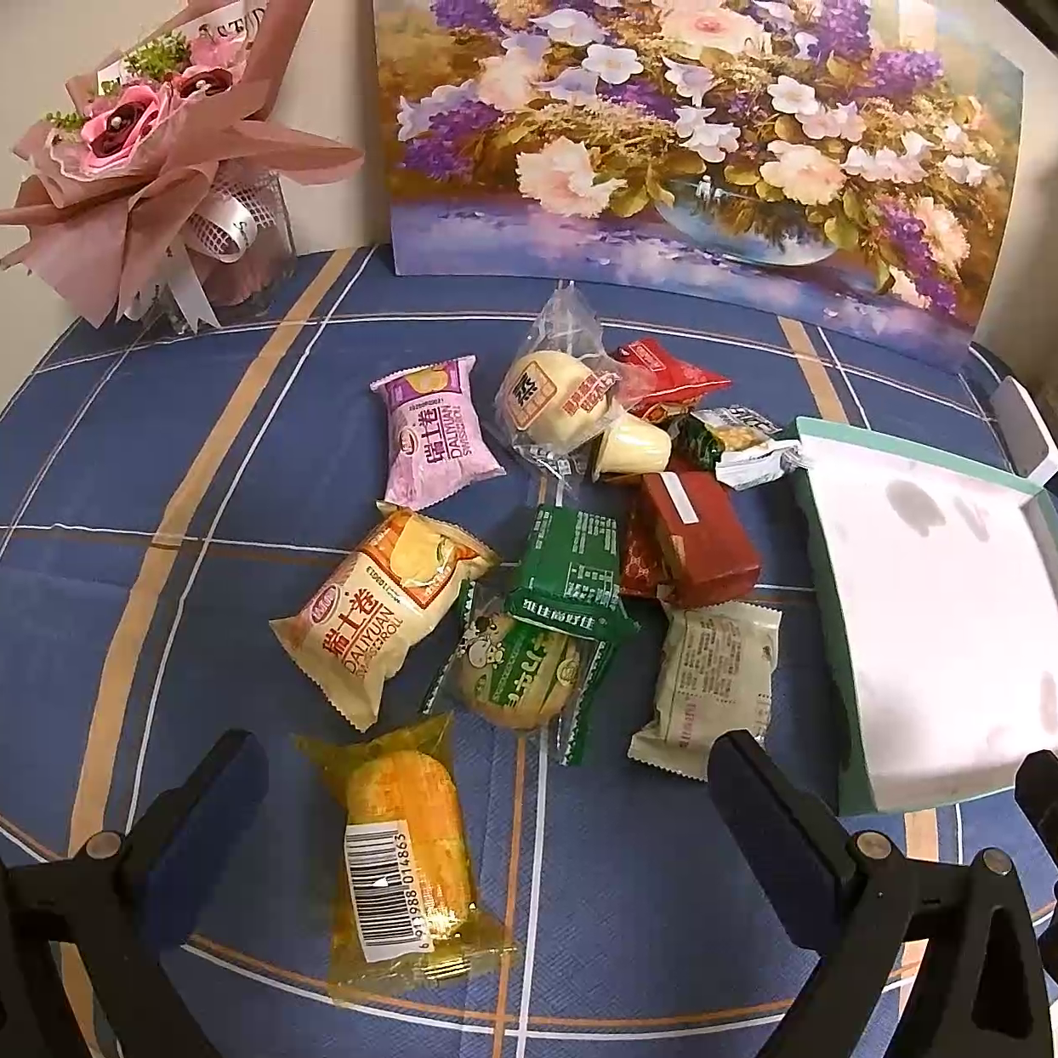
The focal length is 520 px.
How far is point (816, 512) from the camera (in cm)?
23.2
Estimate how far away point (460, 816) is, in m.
0.18
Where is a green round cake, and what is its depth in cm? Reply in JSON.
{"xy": [517, 673], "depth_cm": 21.0}
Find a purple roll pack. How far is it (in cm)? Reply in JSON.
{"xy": [436, 435], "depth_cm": 26.0}
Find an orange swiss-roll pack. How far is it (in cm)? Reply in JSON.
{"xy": [381, 617], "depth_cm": 21.5}
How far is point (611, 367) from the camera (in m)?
0.25
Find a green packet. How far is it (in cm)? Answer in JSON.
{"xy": [577, 575], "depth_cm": 20.4}
